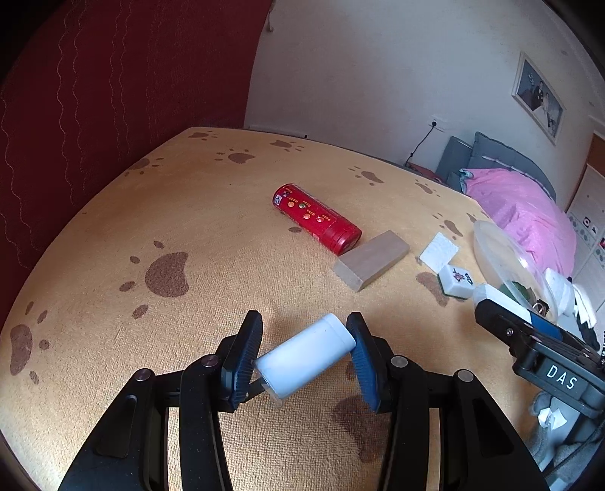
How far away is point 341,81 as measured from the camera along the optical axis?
119.8 cm

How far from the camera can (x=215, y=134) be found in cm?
38.5

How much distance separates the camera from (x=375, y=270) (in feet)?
0.600

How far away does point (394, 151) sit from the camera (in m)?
1.512

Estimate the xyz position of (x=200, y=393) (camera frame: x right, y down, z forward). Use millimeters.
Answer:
(-32, 43, 59)

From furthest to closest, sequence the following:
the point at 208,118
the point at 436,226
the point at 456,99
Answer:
the point at 456,99, the point at 208,118, the point at 436,226

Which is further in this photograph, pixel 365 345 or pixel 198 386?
pixel 365 345

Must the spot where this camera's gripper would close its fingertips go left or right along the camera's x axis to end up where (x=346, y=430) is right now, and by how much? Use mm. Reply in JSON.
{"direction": "right", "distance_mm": 25}

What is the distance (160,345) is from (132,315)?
0.030 meters

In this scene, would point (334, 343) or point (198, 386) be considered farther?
point (334, 343)

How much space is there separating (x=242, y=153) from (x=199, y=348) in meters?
0.304

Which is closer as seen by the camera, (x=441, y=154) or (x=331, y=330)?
(x=331, y=330)

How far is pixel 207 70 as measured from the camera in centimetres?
44.3

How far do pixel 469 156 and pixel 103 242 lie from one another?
2.039m

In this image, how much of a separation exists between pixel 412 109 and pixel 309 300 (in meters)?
1.750

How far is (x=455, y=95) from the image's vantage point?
115.8cm

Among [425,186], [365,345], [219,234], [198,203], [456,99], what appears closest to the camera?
[365,345]

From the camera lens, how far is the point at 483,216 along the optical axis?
1.464ft

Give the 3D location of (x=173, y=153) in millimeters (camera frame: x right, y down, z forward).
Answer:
(-201, -159, 296)

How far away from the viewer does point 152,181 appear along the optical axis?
0.230 metres

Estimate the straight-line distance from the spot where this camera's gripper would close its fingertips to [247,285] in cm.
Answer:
5.2

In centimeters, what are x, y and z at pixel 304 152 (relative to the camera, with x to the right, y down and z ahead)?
(0.4, -18.7, 38.8)

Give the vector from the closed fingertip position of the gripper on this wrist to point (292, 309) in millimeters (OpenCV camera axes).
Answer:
(-7, 1, 26)

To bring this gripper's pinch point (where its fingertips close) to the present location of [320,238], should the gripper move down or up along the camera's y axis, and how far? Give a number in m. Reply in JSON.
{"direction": "up", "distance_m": 0.050}

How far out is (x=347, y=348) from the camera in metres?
0.097

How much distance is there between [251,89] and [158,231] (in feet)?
4.946

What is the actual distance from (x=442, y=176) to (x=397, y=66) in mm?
914
